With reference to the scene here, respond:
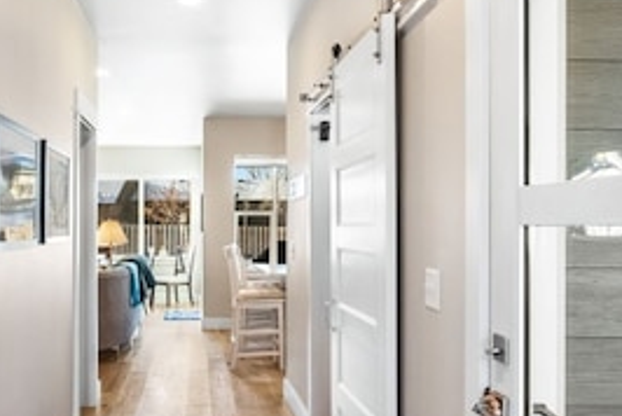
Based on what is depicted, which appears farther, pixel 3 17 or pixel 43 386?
pixel 43 386

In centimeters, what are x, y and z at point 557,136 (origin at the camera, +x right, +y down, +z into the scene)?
(48, -14, 145)

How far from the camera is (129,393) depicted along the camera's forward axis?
194 inches

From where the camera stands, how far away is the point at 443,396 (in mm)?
1939

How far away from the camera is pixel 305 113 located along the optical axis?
4198 mm

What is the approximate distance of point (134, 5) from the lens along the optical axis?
3935mm

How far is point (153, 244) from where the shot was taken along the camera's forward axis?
35.6ft

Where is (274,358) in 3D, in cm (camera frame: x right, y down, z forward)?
(-38, 147, 635)

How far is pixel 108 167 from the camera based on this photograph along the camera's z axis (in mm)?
10465

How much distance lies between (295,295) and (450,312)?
2.73 m

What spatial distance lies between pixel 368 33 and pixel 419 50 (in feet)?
1.49

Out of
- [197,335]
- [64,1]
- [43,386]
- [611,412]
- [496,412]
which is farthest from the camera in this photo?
[197,335]

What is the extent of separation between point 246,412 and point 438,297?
2.95 m

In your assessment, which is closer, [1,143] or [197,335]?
[1,143]

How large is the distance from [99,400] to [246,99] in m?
3.70

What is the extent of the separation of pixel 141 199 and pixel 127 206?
26cm

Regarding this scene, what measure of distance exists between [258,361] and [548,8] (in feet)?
17.2

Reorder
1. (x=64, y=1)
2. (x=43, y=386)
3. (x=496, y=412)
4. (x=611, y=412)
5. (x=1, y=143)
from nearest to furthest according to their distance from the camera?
(x=611, y=412) < (x=496, y=412) < (x=1, y=143) < (x=43, y=386) < (x=64, y=1)

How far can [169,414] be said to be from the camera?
175 inches

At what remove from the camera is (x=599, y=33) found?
1.36 meters

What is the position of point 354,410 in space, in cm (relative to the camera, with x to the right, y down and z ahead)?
(16, 85, 278)

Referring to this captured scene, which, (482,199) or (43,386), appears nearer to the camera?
(482,199)

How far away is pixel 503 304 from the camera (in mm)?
1598
